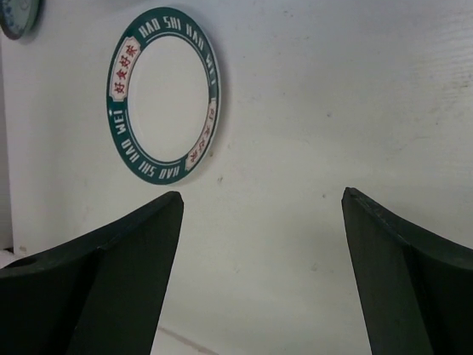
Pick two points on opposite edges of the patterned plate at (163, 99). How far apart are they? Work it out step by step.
Physical span ≈ 17.7 cm
Edge pixels: (163, 8), (163, 184)
Apparent span = 184 − 8 = 176 px
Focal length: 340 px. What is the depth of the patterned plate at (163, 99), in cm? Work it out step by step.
Distance from the camera = focal length × physical span ÷ apparent span = 340 × 17.7 ÷ 176 = 34.2 cm
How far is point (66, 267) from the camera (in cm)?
6.9
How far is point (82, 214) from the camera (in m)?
0.477
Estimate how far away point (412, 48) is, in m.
0.221
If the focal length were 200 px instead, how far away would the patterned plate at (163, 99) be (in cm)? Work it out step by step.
Distance from the camera = focal length × physical span ÷ apparent span = 200 × 17.7 ÷ 176 = 20.1 cm
